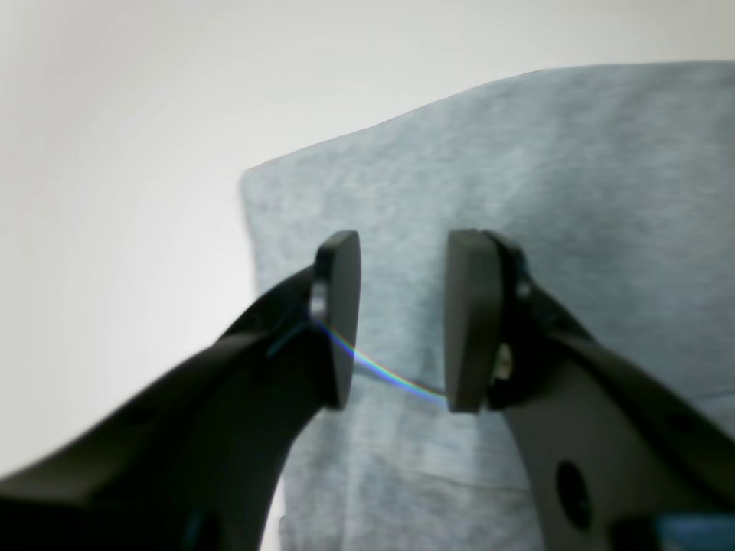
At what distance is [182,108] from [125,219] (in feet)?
0.239

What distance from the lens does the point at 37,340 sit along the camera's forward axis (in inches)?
9.63

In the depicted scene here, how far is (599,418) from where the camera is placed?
0.062 meters

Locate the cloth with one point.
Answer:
[610,230]

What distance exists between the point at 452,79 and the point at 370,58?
5.3 centimetres

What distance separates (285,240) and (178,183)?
0.072 meters

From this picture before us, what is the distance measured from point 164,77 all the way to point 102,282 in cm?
12.6

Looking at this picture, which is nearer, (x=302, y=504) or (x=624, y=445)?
(x=624, y=445)

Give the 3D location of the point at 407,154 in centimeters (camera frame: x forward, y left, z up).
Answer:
(23.5, -2.4, 6.8)

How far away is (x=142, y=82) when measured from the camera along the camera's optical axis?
0.867 feet

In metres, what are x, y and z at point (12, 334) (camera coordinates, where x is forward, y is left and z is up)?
(0.245, 0.188, -0.032)

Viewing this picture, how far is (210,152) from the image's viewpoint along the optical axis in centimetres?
25.8

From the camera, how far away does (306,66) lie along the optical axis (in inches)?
10.42

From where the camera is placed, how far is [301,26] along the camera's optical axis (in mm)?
269

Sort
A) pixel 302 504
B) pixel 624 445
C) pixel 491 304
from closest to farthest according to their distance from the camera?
pixel 624 445
pixel 491 304
pixel 302 504

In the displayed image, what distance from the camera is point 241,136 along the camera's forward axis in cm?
25.9

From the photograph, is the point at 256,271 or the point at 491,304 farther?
the point at 256,271

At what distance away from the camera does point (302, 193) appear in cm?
24.5
